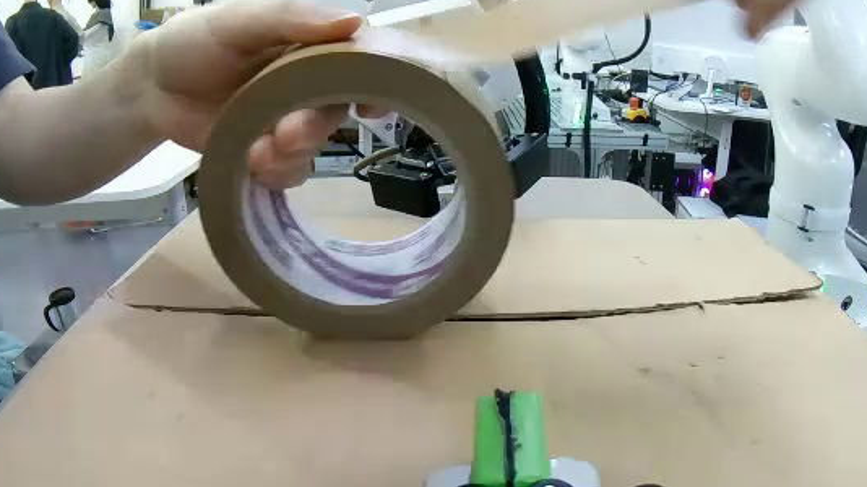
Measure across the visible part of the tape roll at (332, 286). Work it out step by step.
Physical size ≈ 11.3 cm
Edge pixels: (213, 131), (503, 256)
Size in pixels = √((503 − 213)² + (256 − 131)²) = 316 px
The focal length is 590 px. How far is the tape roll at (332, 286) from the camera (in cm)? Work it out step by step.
Depth = focal length × physical size / size in pixels = 590 × 11.3 / 316 = 21.1 cm
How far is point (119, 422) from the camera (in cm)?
15.0
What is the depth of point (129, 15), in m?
4.939
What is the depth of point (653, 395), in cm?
17.2
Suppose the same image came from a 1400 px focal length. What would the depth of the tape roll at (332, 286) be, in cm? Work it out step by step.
Depth = focal length × physical size / size in pixels = 1400 × 11.3 / 316 = 50.1 cm
